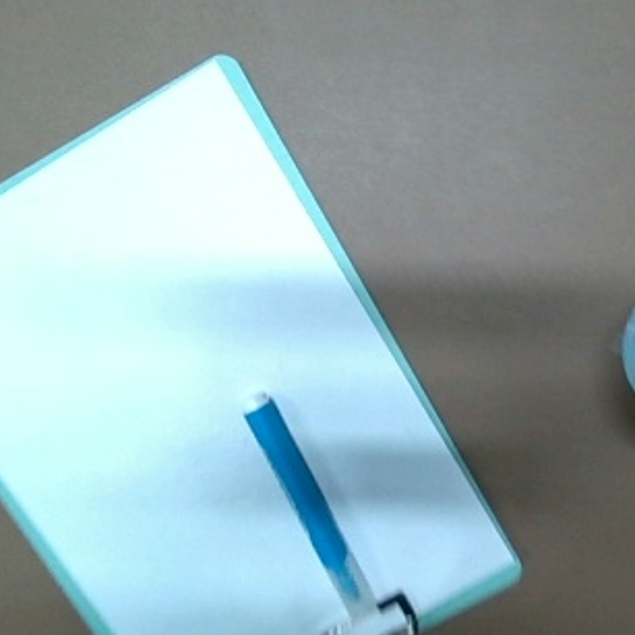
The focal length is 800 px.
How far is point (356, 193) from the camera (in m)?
0.397
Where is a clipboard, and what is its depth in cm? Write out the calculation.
Location: (94, 317)
Edges: (37, 161), (316, 633)
Span in pixels = √((316 − 37)² + (633 − 161)²) = 548 px
Real span ≈ 28.2 cm
Depth = focal length × real span / span in pixels = 800 × 28.2 / 548 = 41.2 cm
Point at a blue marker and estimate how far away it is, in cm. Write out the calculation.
Location: (267, 425)
Edges: (254, 399), (367, 614)
Span in pixels = √((367 − 254)² + (614 − 399)²) = 243 px
Real span ≈ 13.4 cm
Depth = focal length × real span / span in pixels = 800 × 13.4 / 243 = 44.1 cm
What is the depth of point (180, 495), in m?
0.422
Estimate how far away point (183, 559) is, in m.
0.428
